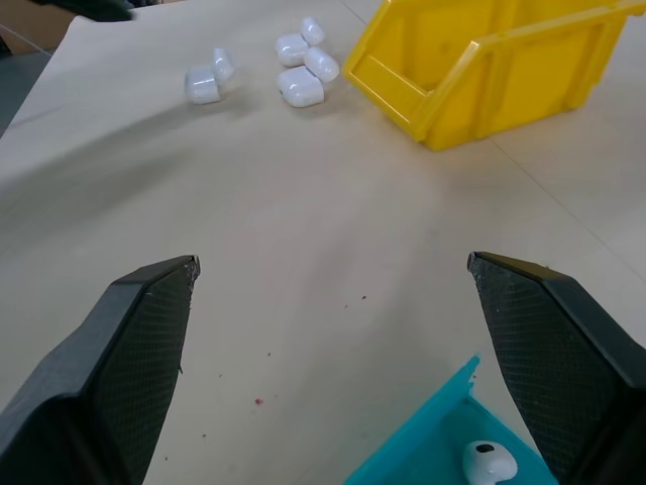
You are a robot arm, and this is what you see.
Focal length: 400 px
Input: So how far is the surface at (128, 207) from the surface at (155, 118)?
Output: 12.5 cm
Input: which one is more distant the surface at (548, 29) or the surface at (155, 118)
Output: The surface at (155, 118)
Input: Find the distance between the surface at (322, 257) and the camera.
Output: 23.2 cm
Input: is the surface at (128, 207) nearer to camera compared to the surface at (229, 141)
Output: Yes
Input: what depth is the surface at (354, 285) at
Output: 21.6 cm
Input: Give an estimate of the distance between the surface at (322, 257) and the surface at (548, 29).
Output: 19.7 cm
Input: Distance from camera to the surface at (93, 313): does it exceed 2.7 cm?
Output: Yes
